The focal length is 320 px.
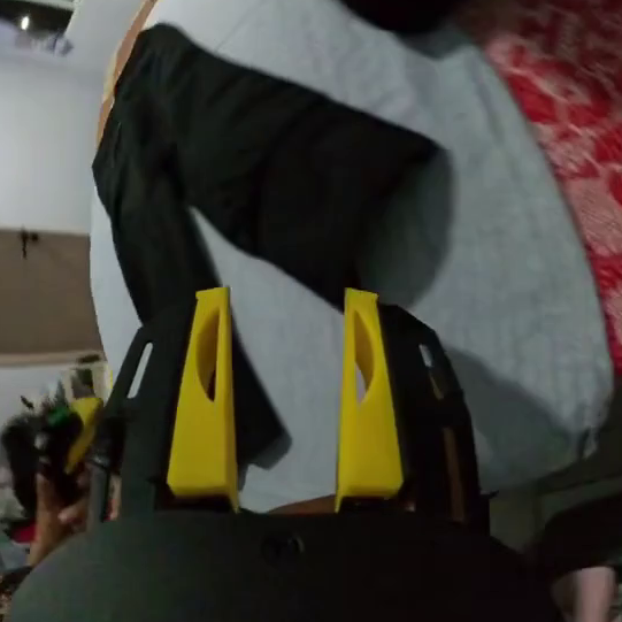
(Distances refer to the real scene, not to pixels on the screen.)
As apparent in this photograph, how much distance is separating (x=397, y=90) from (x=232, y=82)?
24.2 cm

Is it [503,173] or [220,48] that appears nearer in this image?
[503,173]

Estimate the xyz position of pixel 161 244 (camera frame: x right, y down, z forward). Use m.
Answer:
(-0.237, -0.106, 0.472)

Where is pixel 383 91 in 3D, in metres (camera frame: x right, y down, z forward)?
(0.060, -0.175, 0.221)

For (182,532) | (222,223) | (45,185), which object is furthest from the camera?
(45,185)

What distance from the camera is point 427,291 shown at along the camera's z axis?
21.3cm

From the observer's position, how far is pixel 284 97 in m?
0.28

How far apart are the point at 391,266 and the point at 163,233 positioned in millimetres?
384

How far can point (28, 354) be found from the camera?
1882mm

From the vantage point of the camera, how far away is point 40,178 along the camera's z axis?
2185 mm

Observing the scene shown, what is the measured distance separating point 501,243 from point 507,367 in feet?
0.25

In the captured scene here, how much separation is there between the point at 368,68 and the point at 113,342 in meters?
0.77

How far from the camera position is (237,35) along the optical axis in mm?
356

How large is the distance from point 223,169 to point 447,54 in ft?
0.86

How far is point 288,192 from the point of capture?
282mm

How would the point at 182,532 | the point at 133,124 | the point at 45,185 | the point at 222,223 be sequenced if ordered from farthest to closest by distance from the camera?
1. the point at 45,185
2. the point at 133,124
3. the point at 222,223
4. the point at 182,532

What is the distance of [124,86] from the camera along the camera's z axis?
0.68 m

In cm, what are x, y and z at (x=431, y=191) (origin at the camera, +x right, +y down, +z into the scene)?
(8.4, -8.1, 20.6)

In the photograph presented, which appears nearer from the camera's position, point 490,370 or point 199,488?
point 199,488

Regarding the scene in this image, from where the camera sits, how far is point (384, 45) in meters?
0.21

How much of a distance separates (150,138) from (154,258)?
0.793 ft

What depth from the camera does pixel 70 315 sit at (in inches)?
81.58
